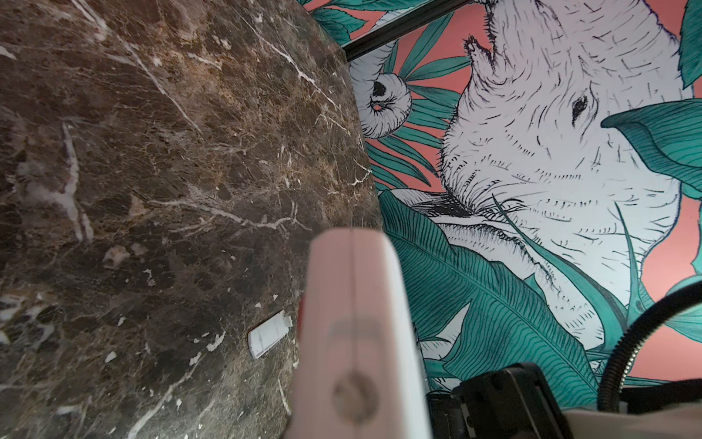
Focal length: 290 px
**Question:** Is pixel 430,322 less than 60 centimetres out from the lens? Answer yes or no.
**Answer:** no

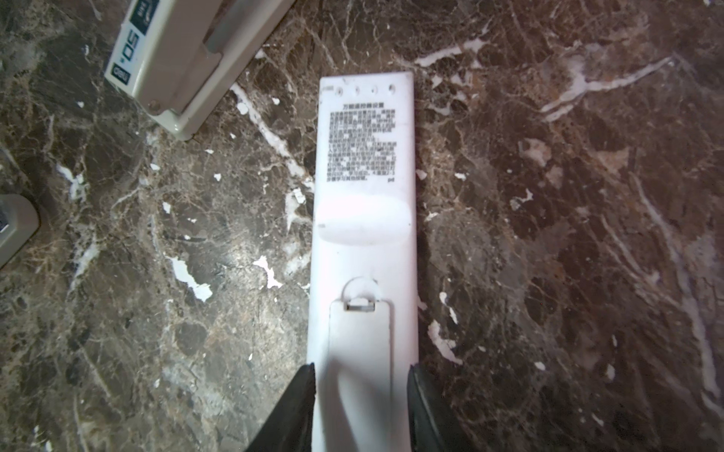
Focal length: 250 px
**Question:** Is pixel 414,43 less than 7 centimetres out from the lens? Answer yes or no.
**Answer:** no

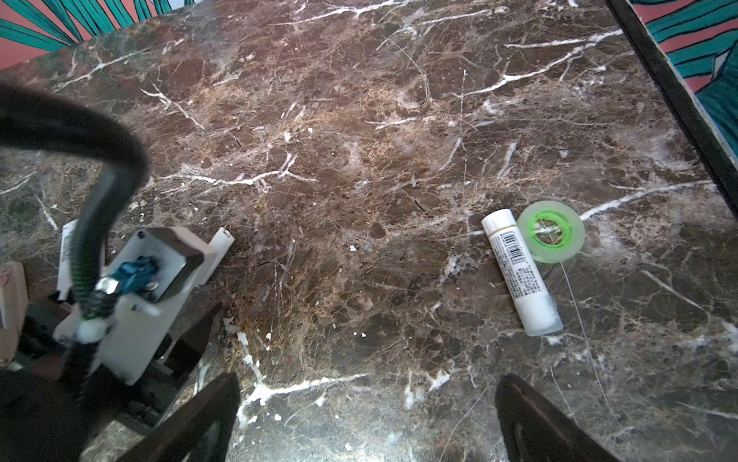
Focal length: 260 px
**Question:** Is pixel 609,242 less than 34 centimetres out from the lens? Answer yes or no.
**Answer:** yes

